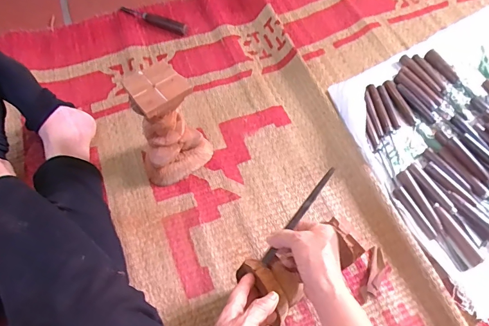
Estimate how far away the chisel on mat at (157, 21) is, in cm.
84.3
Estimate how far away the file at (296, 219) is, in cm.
49.9
